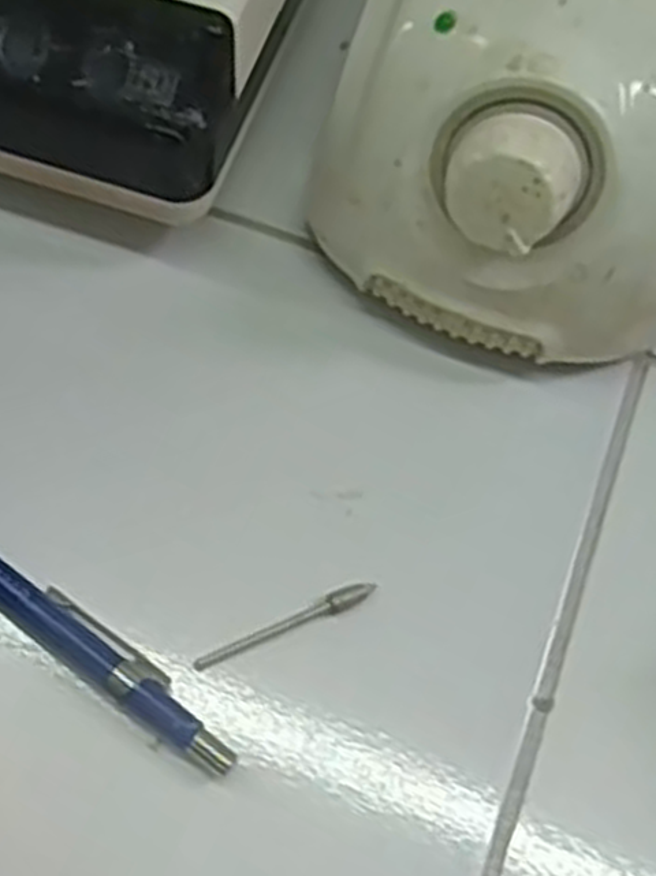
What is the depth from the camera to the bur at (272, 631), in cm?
25.3
